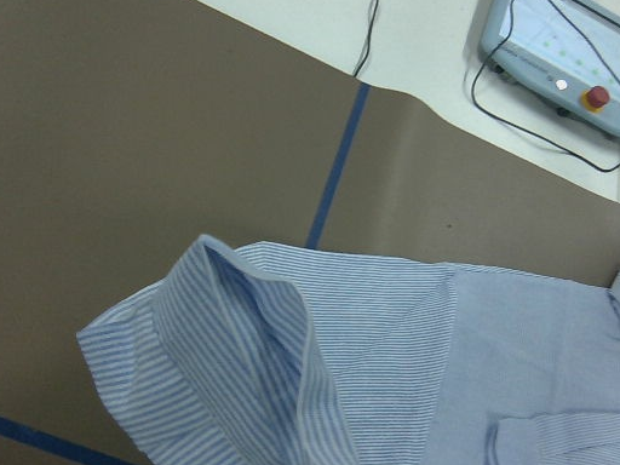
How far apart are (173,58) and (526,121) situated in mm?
498

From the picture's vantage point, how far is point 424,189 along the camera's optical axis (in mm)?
541

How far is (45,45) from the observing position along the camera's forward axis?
47.0 centimetres

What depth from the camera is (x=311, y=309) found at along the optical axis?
0.453 m

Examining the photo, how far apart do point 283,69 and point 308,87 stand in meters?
0.029

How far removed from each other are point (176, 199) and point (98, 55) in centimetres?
14.9

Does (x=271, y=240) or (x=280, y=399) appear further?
(x=271, y=240)

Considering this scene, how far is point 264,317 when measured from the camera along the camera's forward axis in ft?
0.675

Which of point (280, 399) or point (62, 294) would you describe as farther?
point (62, 294)

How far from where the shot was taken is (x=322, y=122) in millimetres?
533

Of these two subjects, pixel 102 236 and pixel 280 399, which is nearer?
pixel 280 399

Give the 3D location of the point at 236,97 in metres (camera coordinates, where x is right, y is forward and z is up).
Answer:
(-0.067, 0.513, 0.123)

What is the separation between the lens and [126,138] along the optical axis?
0.461 meters

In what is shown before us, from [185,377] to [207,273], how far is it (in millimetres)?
44

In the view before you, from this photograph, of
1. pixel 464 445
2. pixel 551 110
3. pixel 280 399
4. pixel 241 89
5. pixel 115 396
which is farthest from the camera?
pixel 551 110

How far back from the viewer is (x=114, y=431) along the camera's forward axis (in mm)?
371

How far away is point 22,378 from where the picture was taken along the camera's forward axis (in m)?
0.365

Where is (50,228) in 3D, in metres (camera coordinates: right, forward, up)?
(-0.192, 0.412, 0.003)

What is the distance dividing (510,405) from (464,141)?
0.261 m

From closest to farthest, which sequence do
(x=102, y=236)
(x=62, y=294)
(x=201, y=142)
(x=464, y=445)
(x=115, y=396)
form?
(x=115, y=396)
(x=62, y=294)
(x=102, y=236)
(x=464, y=445)
(x=201, y=142)

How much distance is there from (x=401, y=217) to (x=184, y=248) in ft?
0.658

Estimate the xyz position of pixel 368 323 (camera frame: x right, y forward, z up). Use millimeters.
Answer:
(48, 464, -75)

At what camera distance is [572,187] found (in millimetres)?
607
